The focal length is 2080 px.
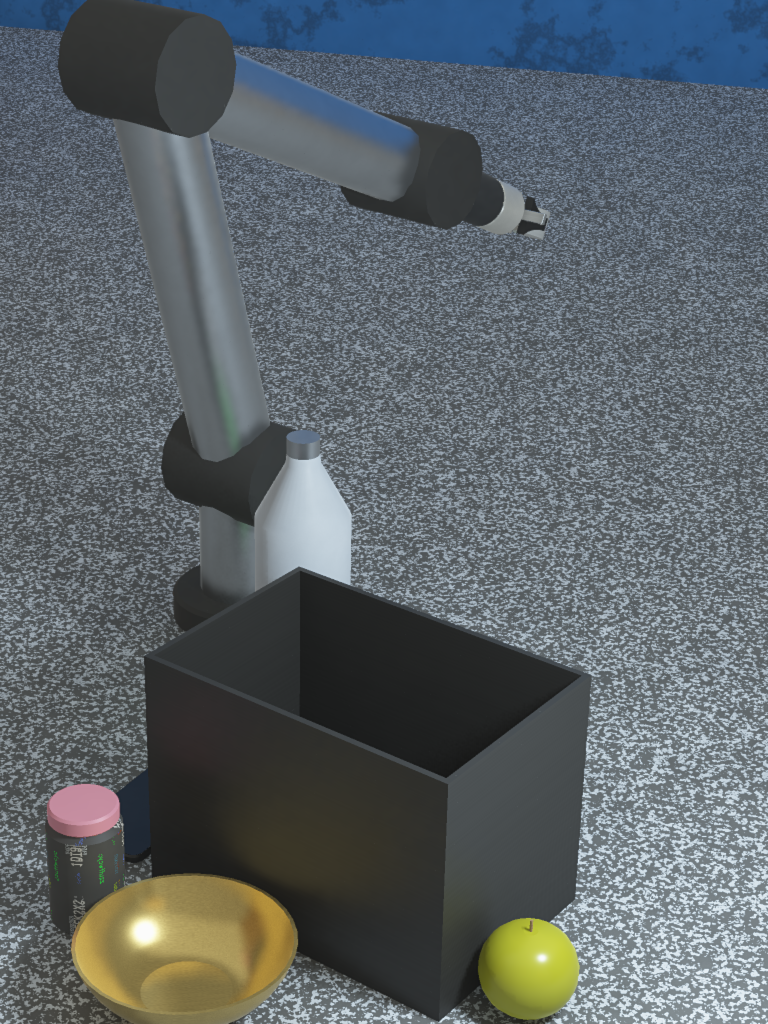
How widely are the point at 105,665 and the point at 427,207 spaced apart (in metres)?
0.585

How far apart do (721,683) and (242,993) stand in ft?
2.203

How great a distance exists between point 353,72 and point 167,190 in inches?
97.10

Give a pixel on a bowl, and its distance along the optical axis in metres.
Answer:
(184,949), 1.681 metres

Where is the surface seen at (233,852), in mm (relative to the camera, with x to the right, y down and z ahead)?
(-123, 278, 1697)

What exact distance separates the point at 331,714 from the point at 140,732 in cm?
22.8

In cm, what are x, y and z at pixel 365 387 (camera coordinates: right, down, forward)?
(-2.5, -16.5, 276.1)

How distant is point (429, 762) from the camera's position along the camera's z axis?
180.2cm

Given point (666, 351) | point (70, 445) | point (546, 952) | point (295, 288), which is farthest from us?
point (295, 288)

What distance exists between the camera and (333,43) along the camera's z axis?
14.412 ft

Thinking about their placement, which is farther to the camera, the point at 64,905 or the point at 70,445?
the point at 70,445

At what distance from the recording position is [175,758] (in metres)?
1.700

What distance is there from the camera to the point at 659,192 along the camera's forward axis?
3564 mm

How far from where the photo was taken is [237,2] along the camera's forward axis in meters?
4.407

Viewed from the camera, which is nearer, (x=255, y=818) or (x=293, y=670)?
(x=255, y=818)

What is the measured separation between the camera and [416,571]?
229.3cm

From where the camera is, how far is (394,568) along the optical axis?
2298mm

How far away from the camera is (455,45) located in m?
4.329
